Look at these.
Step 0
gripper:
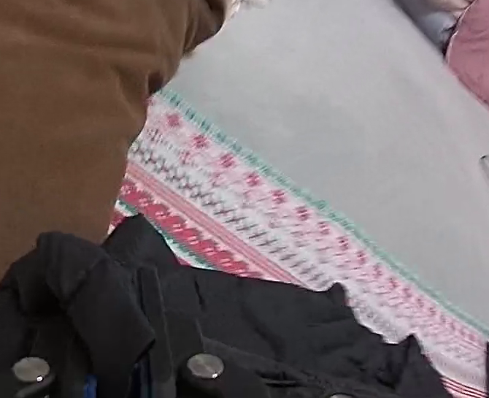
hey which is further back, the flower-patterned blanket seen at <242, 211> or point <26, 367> The flower-patterned blanket seen at <242, 211>.
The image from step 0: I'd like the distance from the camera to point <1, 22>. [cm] Approx. 19.3 cm.
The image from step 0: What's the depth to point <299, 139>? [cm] Approx. 45.6 cm.
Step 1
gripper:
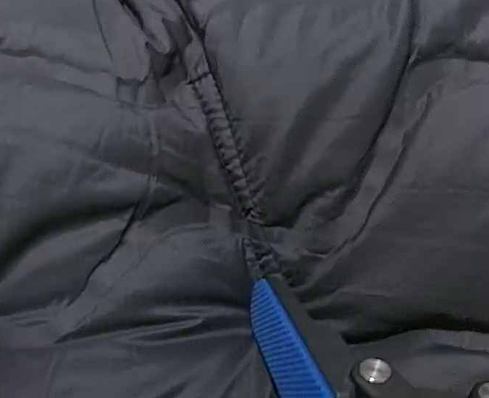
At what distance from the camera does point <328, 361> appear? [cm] Approx. 8.6 cm.
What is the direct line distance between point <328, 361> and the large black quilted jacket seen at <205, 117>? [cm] Approx. 8.1 cm.
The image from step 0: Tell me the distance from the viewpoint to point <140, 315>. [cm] Approx. 8.9 cm.
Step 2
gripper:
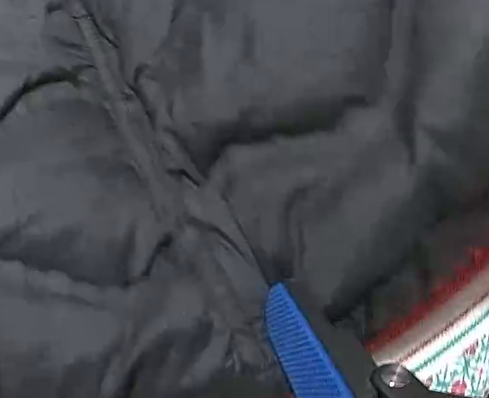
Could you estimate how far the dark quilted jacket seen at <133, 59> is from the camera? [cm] Approx. 12.7 cm.
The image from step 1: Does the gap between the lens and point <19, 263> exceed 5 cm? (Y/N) Y.
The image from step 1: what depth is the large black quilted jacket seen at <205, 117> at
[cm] Approx. 13.6 cm.
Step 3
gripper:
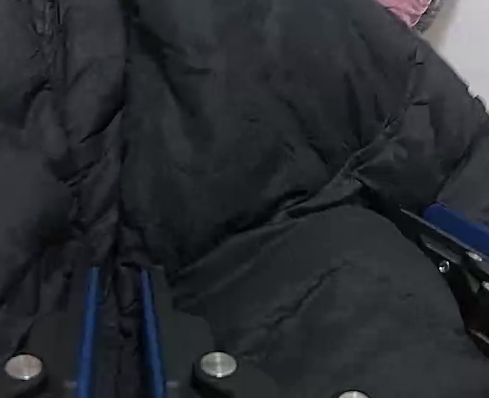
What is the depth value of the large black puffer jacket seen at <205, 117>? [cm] Approx. 15.4 cm.
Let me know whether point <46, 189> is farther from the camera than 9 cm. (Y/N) Y.
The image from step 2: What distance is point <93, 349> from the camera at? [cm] Approx. 9.9 cm.
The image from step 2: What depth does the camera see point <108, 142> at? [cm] Approx. 12.1 cm.
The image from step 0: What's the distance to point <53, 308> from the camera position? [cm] Approx. 9.6 cm.
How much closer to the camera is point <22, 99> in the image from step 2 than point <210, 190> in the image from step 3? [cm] 3.5 cm.
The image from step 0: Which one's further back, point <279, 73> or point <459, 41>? Point <459, 41>.
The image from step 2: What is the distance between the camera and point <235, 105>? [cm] Approx. 11.3 cm.
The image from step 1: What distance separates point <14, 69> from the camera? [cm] Approx. 13.5 cm.
